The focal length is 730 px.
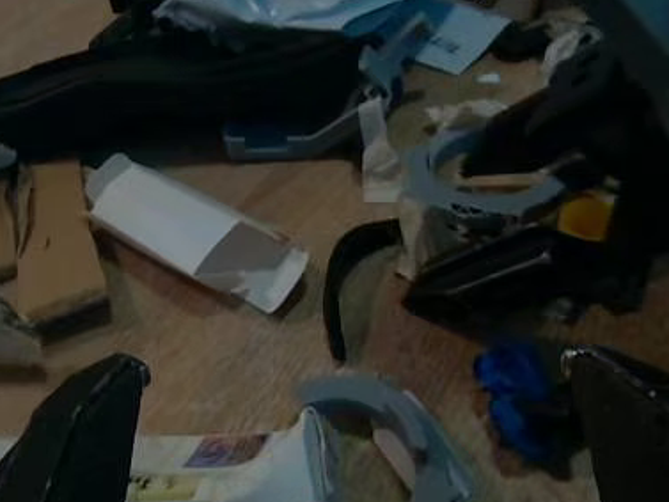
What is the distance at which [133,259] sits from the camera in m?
0.329

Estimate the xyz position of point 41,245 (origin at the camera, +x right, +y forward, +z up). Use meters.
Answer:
(-0.137, 0.333, 0.002)

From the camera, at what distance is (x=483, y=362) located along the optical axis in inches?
9.49

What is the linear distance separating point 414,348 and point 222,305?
8.2cm

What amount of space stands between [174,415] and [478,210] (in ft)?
0.435

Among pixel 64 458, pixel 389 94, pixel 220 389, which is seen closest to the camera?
pixel 64 458

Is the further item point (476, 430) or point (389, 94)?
point (389, 94)

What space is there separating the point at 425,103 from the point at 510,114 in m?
0.122

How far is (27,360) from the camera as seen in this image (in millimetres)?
284

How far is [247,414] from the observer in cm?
25.6

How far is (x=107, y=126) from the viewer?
376 mm

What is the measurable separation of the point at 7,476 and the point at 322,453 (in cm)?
13.8

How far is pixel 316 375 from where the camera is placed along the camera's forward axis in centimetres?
26.3

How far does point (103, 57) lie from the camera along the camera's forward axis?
16.29 inches

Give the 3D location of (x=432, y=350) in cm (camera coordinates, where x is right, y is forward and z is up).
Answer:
(3.4, 26.2, -3.5)

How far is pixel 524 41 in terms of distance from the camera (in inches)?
15.12

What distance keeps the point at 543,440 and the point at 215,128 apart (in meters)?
0.231

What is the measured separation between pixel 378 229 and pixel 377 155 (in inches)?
1.58

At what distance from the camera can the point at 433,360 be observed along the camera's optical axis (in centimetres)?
25.9

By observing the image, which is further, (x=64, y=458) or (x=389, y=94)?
(x=389, y=94)

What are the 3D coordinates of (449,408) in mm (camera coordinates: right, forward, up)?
(38, 243, -52)

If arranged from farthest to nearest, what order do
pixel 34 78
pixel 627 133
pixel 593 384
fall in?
pixel 34 78 → pixel 627 133 → pixel 593 384
